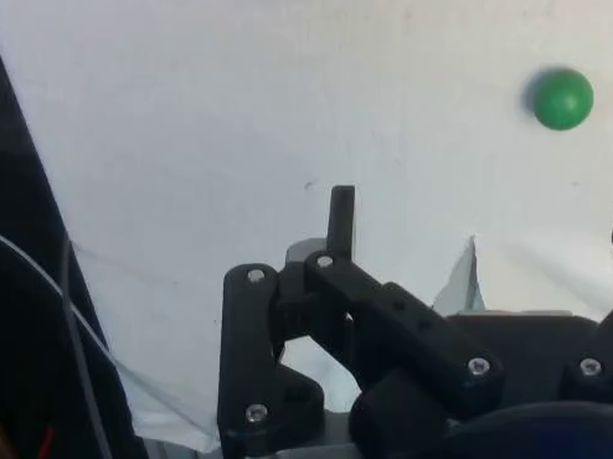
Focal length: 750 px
1. Width of the ball please.
4.2 centimetres
2. please estimate depth for the ball
54.3 centimetres
